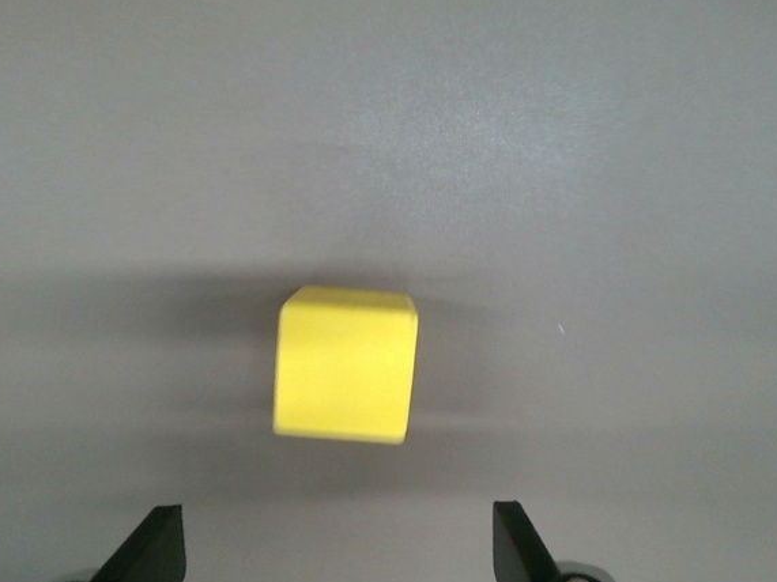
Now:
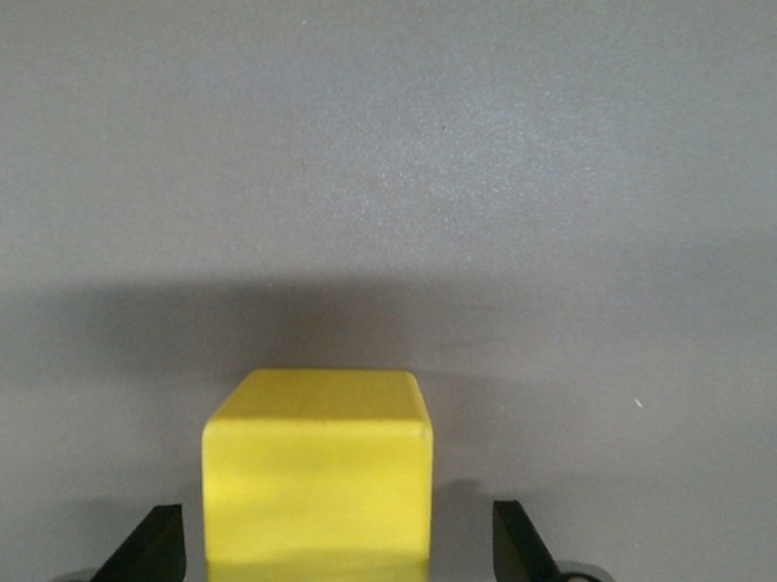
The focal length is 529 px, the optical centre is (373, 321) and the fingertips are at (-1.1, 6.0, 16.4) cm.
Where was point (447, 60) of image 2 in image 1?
[447, 86]
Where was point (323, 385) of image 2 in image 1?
[352, 294]
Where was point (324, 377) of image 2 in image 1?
[351, 294]
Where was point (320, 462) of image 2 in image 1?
[349, 336]
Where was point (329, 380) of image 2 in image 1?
[356, 292]
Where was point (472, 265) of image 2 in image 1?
[455, 226]
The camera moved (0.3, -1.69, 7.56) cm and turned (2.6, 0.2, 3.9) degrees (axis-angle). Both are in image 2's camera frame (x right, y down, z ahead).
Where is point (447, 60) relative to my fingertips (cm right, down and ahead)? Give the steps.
Same point in image 1: (447, 86)
Lens distortion: small
Corrected for the turn = (447, 86) rotated by (-2.6, -0.2, -3.9) degrees = (429, 110)
Disparity in y = 110 - 60 = 50 px
Pixels from centre = 110 - 321 = -211 px
Depth = (focal length * move down - pixels from centre * move ahead) / disparity = (529 * (-1.69) - (-211) * 7.56) / 50 = (-894.01 - (-1595.16)) / 50 = 701.15 / 50 = 14.0 cm
Right of the camera = (x - centre x) * depth / focal length = (447 - 373) * 14.0 / 529 = 2.0 cm
Down from the camera = (y - centre y) * depth / focal length = (60 - 321) * 14.0 / 529 = -6.9 cm
Offset = (right, down, depth) - fingertips = (2.0, -6.9, 14.0) - (-1.1, 6.0, 16.4) = (3.1, -12.9, -2.4) cm
Between the fingers? no
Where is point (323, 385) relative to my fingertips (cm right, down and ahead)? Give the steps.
Same point in image 1: (352, 294)
Lens distortion: small
Corrected for the turn = (352, 294) rotated by (-2.6, -0.2, -3.9) degrees = (349, 320)
Disparity in y = 320 - 385 = -65 px
Pixels from centre = 320 - 321 = -1 px
Depth = (focal length * move down - pixels from centre * move ahead) / disparity = (529 * (-1.69) - (-1) * 7.56) / (-65) = (-894.01 - (-7.56)) / (-65) = -886.45 / (-65) = 13.6 cm
Right of the camera = (x - centre x) * depth / focal length = (323 - 373) * 13.6 / 529 = -1.3 cm
Down from the camera = (y - centre y) * depth / focal length = (385 - 321) * 13.6 / 529 = 1.6 cm
Offset = (right, down, depth) - fingertips = (-1.3, 1.6, 13.6) - (-1.1, 6.0, 16.4) = (-0.2, -4.4, -2.8) cm
Between the fingers? no
